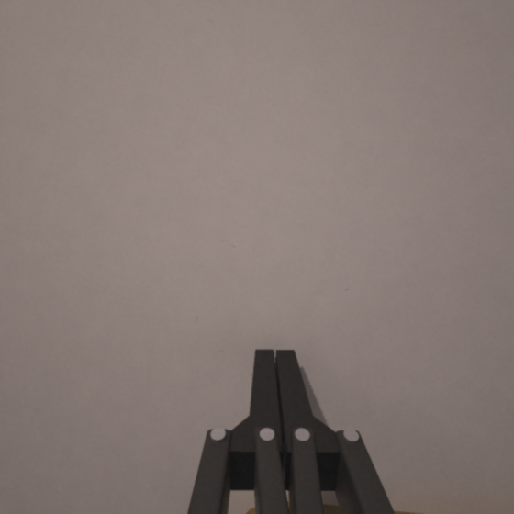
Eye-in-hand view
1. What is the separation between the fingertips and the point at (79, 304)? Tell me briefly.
My estimate: 12.0 cm.
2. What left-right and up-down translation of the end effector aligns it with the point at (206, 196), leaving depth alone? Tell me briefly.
3.4 cm left and 7.3 cm up.
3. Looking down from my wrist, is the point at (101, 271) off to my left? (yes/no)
yes
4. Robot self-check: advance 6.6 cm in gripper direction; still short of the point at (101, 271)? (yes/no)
no
